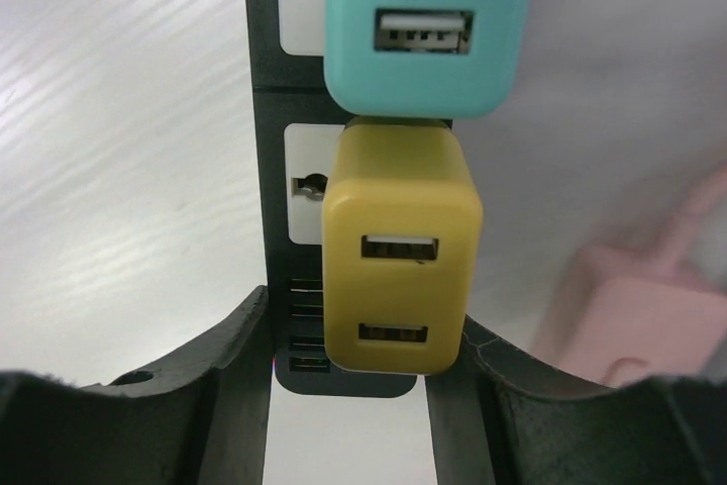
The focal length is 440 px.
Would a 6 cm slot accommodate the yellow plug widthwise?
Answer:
Yes
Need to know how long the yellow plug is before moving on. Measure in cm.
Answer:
~4.9 cm
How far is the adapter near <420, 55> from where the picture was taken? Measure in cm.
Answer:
~6.5 cm
